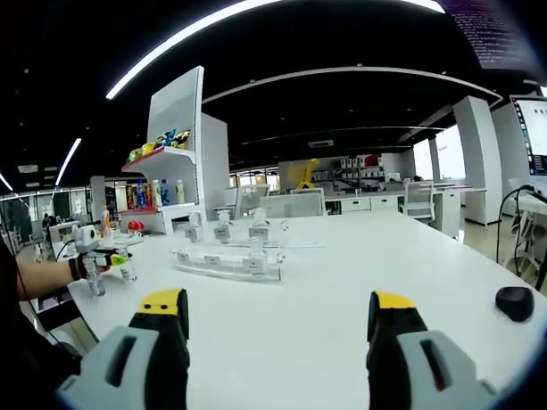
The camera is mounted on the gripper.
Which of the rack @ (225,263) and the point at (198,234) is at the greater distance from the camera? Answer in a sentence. The more distant is the point at (198,234).
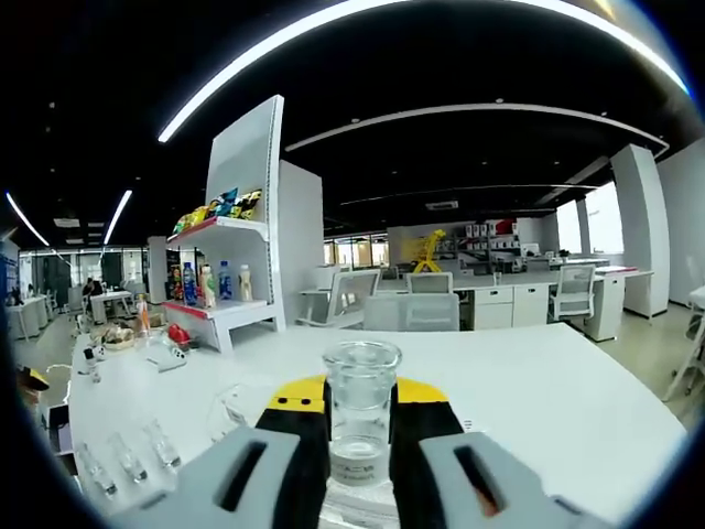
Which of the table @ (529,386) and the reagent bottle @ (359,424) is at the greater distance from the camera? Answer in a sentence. The more distant is the table.
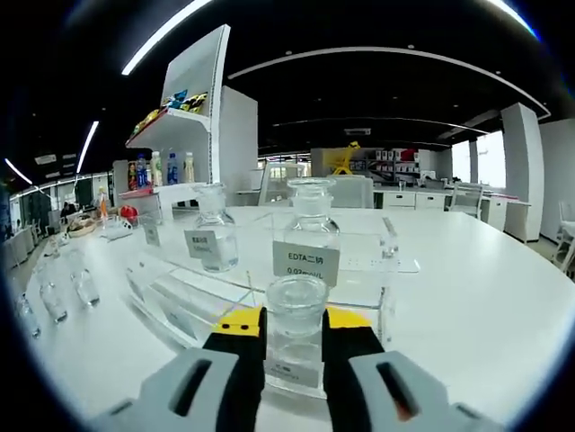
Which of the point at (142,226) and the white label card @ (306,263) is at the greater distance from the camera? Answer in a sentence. The more distant is the point at (142,226).
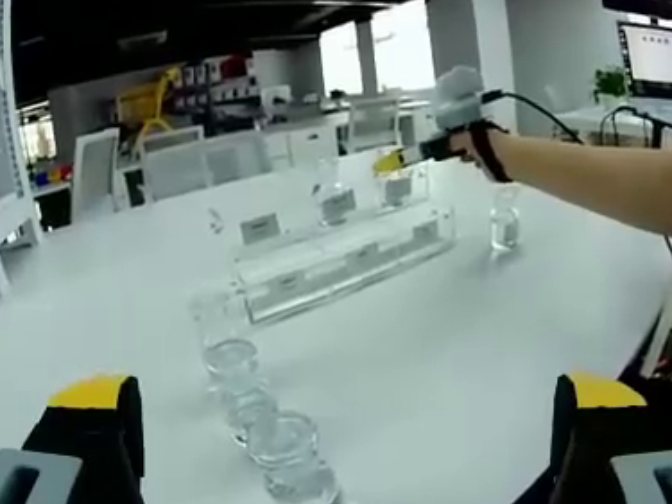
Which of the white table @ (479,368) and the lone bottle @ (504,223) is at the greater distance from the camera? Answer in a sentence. The more distant is the lone bottle.
